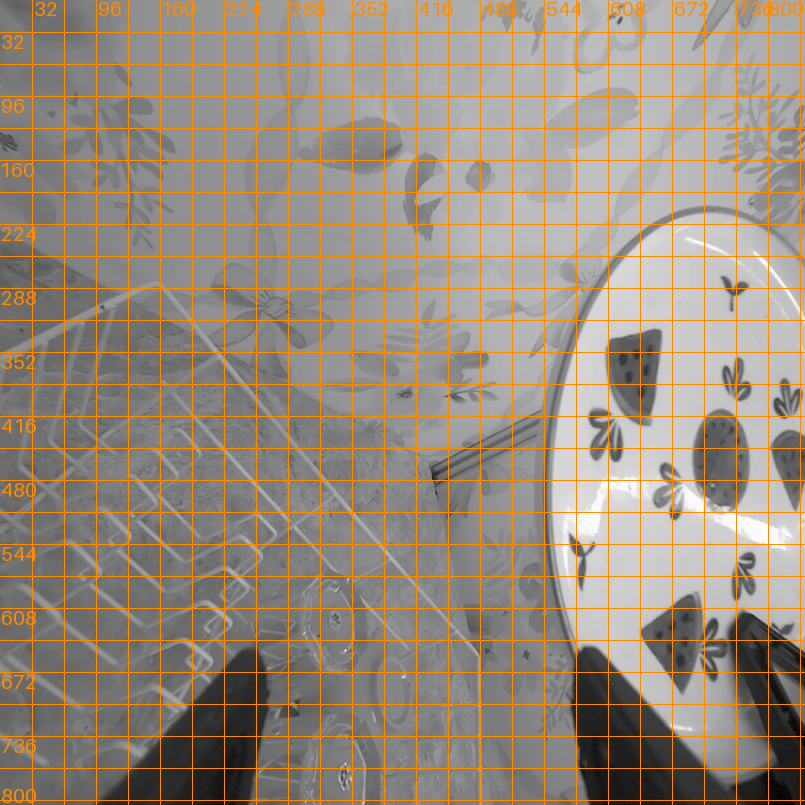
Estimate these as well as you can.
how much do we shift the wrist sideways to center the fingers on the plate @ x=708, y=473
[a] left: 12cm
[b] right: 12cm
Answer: [b]
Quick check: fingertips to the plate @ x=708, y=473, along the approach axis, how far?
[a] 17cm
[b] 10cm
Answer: [b]
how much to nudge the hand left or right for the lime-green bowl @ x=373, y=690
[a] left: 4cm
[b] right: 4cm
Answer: [a]
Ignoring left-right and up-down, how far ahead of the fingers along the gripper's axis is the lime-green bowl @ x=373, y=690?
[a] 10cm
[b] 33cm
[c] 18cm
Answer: [c]
